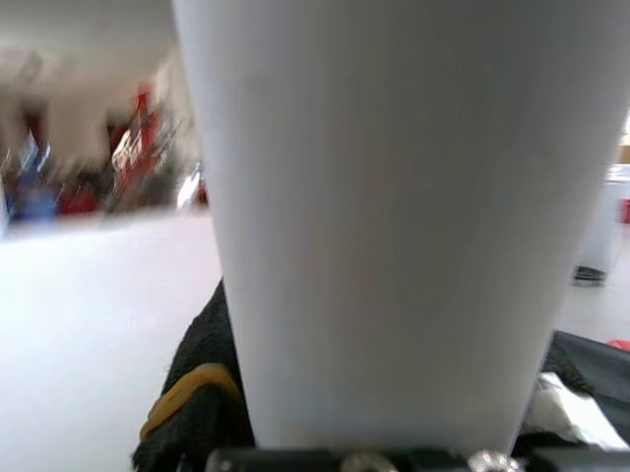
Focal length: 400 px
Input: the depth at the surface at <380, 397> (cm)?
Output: Around 6.1 cm
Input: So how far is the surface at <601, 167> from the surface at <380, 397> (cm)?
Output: Around 4.6 cm
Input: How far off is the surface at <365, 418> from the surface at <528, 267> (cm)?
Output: Around 3.4 cm
